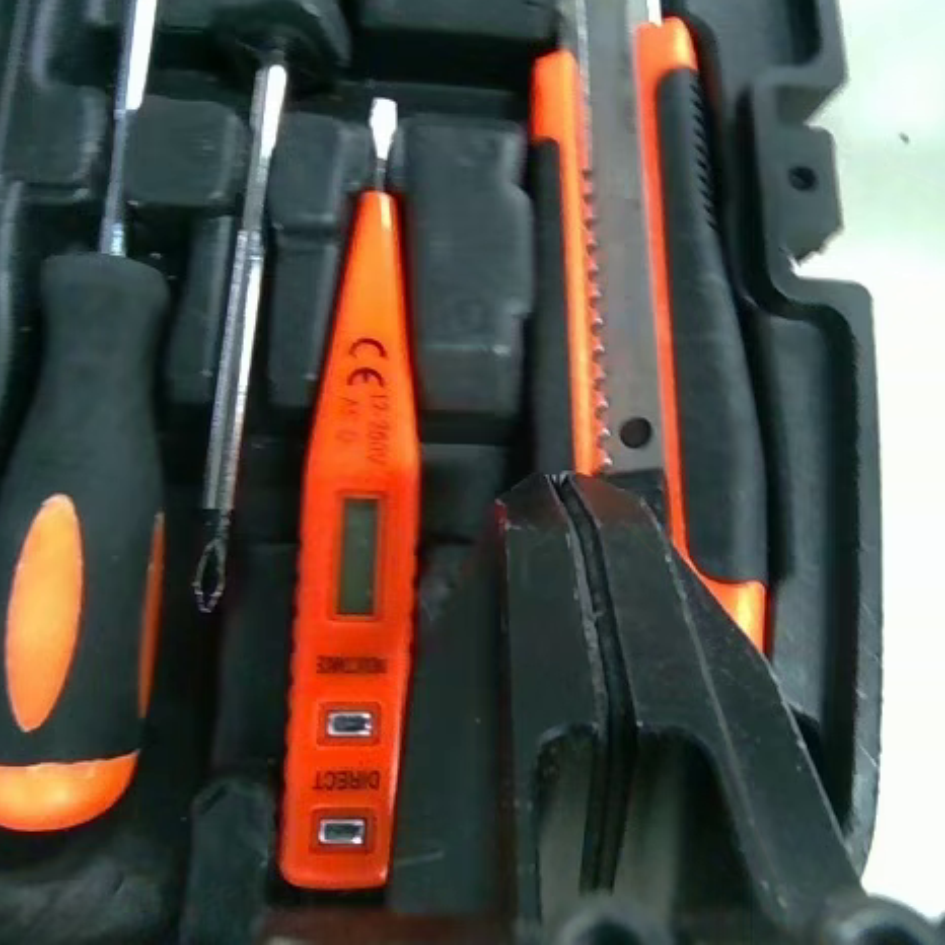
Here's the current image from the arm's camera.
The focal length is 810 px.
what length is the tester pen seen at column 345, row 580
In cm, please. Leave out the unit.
12.7

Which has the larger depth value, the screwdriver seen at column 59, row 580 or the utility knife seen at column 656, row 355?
utility knife

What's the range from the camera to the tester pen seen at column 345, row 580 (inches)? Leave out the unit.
4.5

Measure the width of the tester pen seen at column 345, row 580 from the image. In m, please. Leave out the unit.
0.017

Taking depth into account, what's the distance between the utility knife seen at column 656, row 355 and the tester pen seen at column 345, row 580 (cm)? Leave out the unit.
6.0

